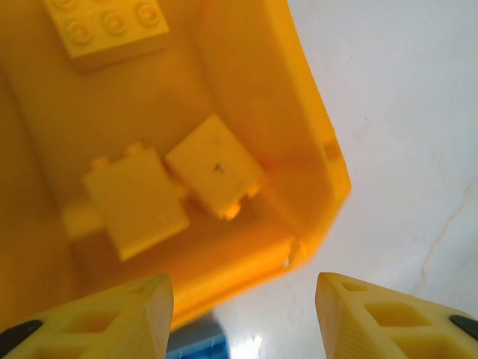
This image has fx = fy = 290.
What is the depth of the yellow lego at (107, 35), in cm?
12.9
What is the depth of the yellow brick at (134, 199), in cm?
12.6
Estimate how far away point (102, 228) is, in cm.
14.9
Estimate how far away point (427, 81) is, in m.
0.23
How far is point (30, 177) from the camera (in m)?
0.13
